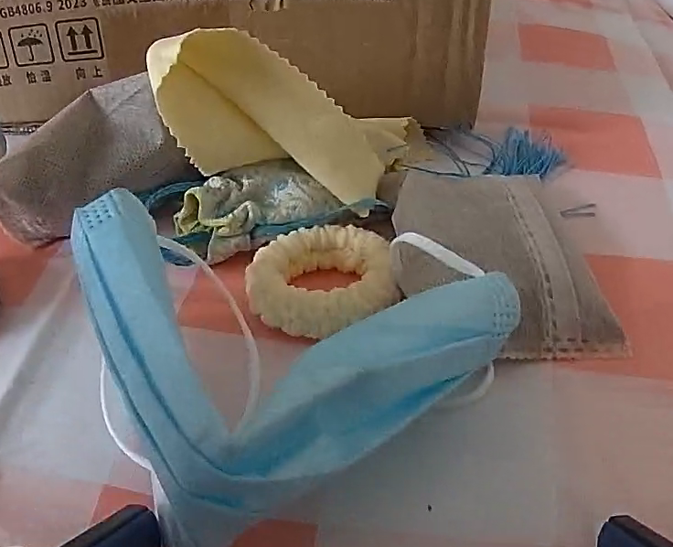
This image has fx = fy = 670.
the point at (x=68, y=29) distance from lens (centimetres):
25.4
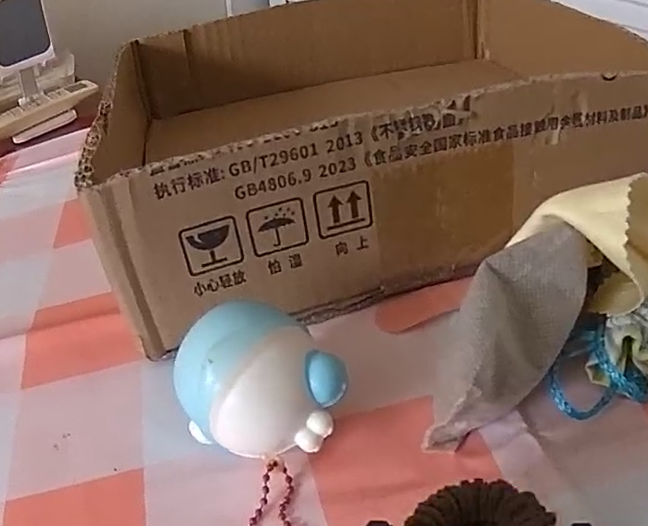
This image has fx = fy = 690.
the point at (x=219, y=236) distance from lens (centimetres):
23.7
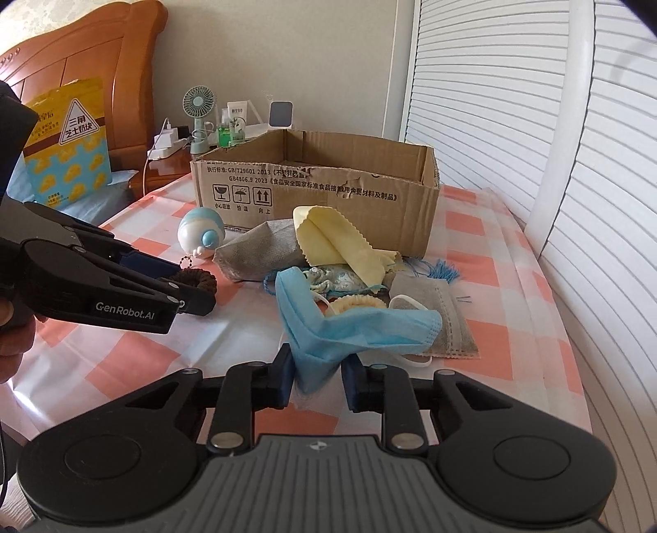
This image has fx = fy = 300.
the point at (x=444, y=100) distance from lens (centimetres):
65.7
